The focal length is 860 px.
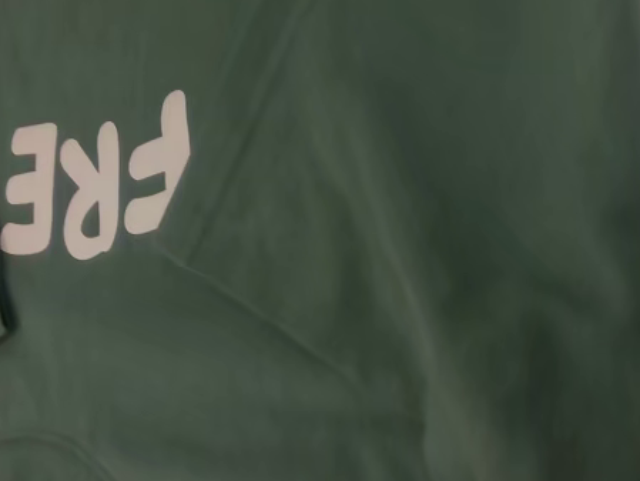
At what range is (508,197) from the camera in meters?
0.216

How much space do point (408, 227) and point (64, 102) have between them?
174 millimetres

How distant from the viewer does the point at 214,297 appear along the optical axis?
0.902 ft

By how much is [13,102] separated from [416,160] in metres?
0.206

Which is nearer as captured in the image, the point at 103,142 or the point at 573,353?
the point at 573,353

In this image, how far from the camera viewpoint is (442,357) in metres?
0.218

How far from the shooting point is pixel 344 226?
24.6 centimetres

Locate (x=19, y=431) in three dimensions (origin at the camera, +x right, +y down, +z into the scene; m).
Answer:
(-0.116, 0.074, 0.330)

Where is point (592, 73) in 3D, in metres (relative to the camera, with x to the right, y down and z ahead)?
(0.063, -0.039, 0.205)

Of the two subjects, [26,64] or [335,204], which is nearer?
[335,204]

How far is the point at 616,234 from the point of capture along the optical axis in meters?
0.196

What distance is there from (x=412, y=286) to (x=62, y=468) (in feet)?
0.527

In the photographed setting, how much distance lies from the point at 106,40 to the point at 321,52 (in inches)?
4.26

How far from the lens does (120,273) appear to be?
305 mm

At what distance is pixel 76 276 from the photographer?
1.052ft

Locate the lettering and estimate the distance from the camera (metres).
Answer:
[89, 190], 0.323 metres

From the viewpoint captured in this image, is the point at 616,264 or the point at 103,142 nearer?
the point at 616,264

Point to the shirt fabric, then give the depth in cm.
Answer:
[404, 276], 22.9 cm

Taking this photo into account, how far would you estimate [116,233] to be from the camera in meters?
0.310
